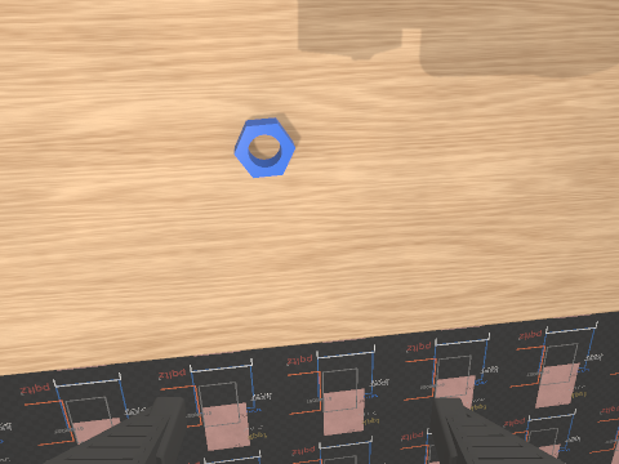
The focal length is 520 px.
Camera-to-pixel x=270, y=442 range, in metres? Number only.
1.783
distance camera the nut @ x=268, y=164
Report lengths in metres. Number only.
0.389
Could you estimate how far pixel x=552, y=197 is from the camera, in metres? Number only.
0.445
